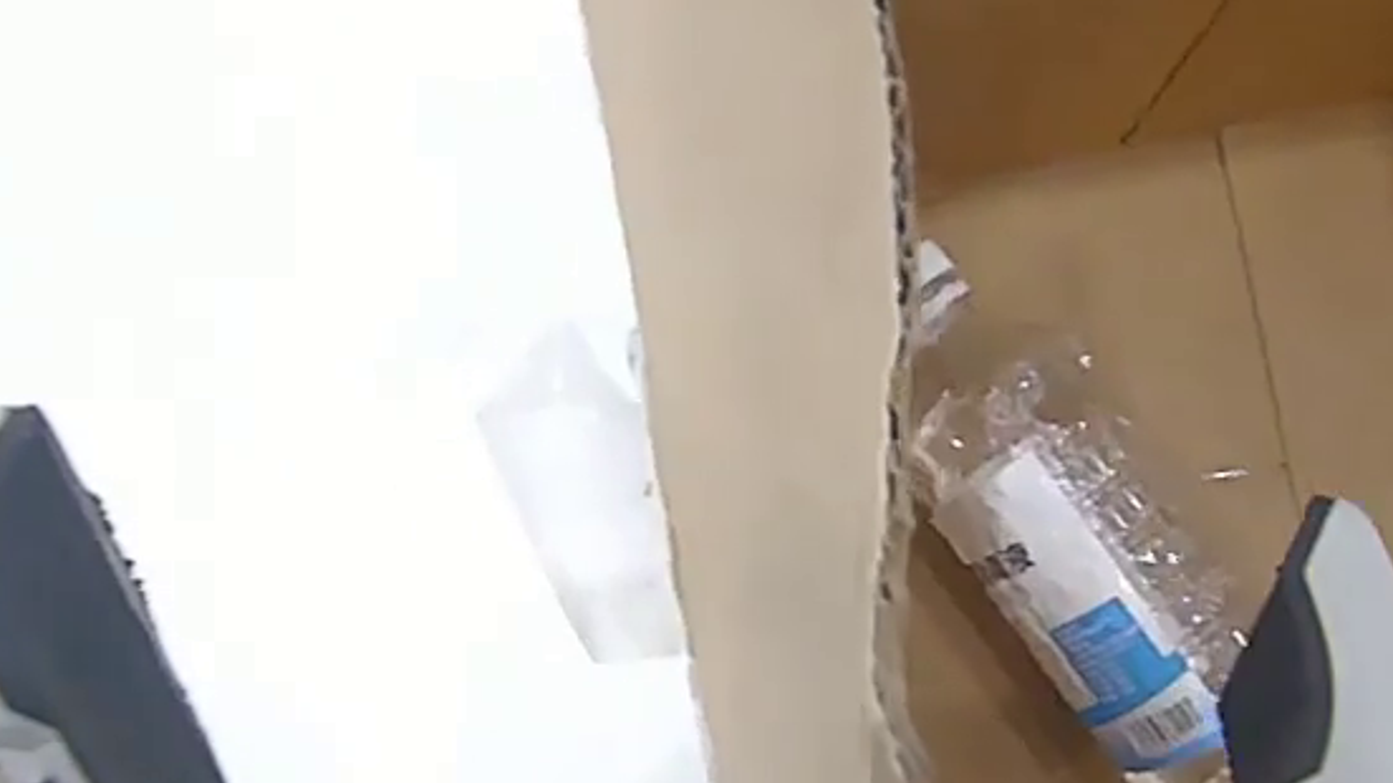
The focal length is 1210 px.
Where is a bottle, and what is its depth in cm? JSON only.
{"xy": [1035, 498], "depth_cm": 32.1}
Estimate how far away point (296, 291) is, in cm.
40.5
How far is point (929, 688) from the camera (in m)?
0.38
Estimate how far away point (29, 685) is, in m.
0.09
